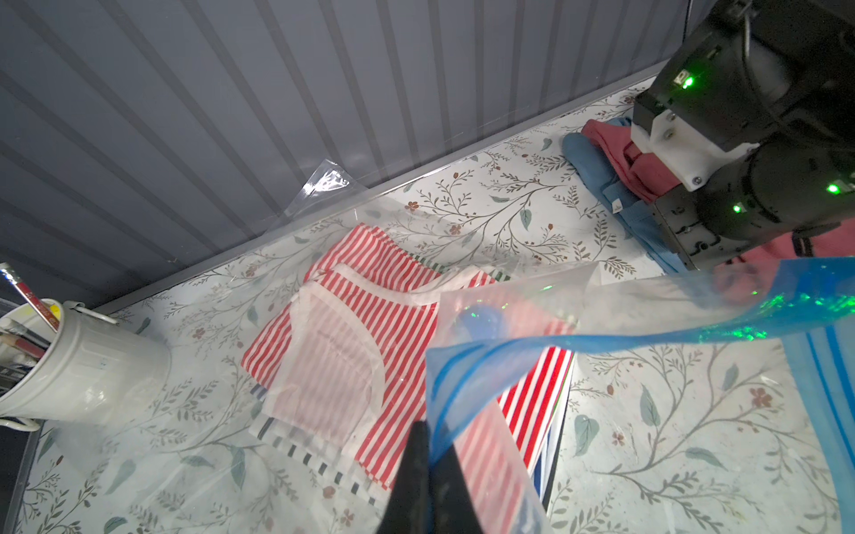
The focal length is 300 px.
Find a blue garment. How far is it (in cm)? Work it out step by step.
Location: (598, 175)
Edges: (565, 136), (682, 271)
Span in pixels = sqrt((682 - 565)**2 + (271 - 136)**2) = 179 px
Real span ~ 20.7 cm
Depth = focal length * real span / span in pixels = 300 * 20.7 / 179 = 34.7 cm
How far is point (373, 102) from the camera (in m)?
0.385
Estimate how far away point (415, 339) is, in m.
0.297
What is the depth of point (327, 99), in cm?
36.5
